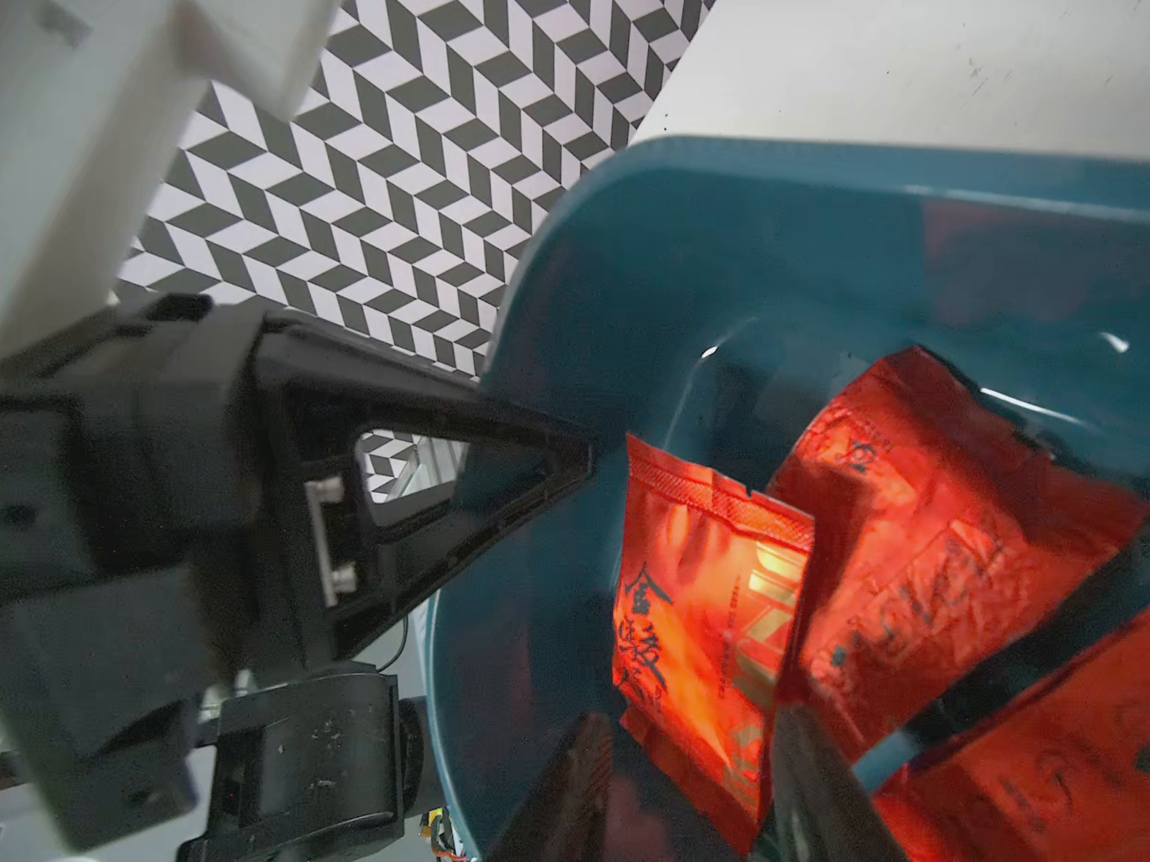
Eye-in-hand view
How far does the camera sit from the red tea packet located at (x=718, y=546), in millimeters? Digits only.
118

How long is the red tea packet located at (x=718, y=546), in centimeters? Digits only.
8.8

